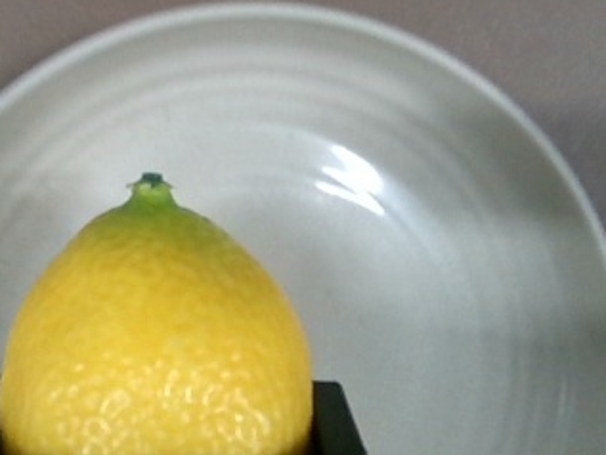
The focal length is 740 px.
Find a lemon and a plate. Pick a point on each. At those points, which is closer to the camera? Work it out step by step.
Lemon: pixel (155, 406), depth ≈ 11.9 cm
Plate: pixel (427, 232), depth ≈ 20.1 cm
Comparison: 11.9 < 20.1
Closer to the camera: lemon
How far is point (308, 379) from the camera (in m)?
0.14
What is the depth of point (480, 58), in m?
0.21
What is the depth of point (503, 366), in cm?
20.2
